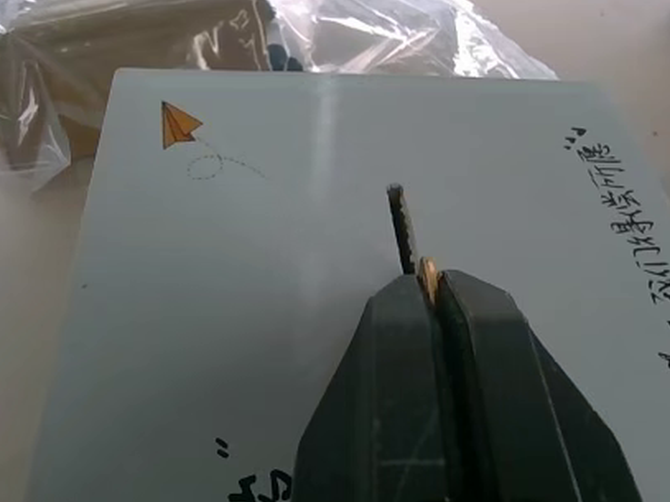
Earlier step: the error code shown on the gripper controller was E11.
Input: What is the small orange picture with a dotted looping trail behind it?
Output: It is a drawing of a paper airplane.
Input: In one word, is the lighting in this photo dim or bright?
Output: Dim
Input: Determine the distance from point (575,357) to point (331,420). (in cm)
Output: 5.7 cm.
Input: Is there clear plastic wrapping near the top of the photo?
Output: Yes, there is clear plastic.
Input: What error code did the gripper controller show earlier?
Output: The gripper controller showed error code E11.
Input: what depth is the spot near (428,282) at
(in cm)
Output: 10.6 cm.
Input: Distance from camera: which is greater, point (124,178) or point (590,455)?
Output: Point (124,178).
